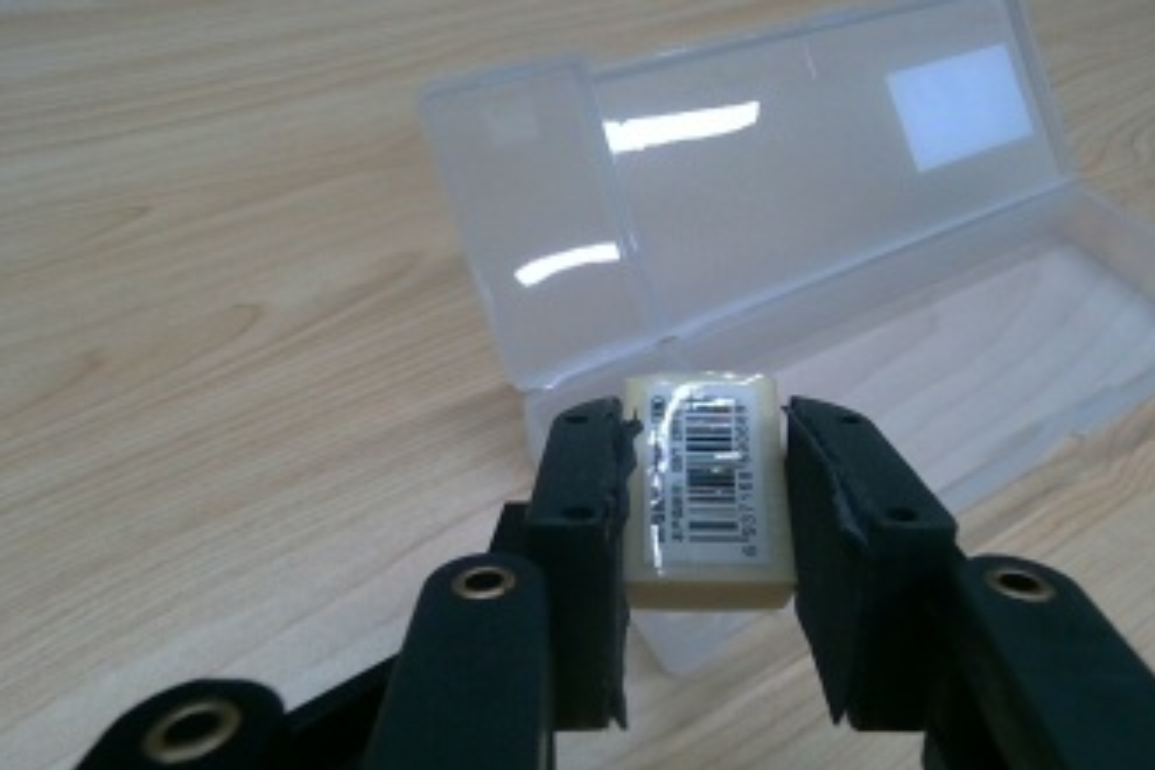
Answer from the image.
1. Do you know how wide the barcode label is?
1.5 centimeters
